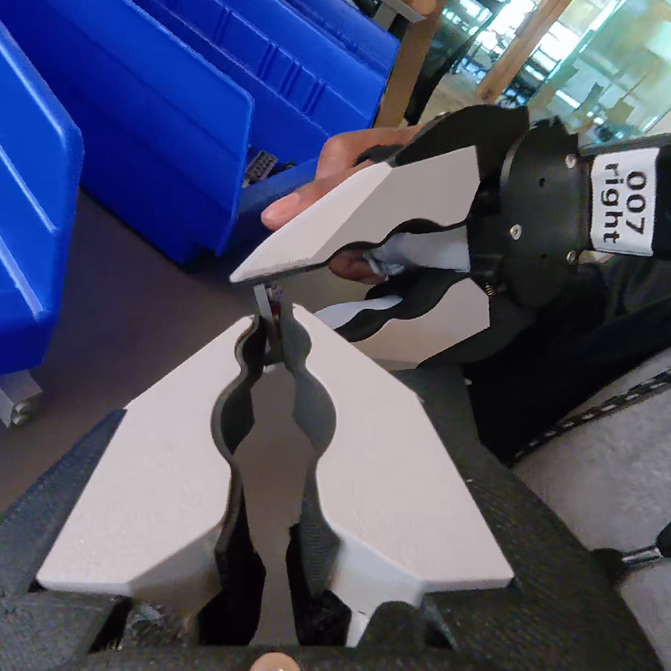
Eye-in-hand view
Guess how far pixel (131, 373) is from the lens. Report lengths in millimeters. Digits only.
200

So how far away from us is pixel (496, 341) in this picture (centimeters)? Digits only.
21.2

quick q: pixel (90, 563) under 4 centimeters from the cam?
No

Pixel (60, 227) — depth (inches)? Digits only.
4.8

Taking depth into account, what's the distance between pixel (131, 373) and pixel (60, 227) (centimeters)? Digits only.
9.1

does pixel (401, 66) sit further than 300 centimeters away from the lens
No

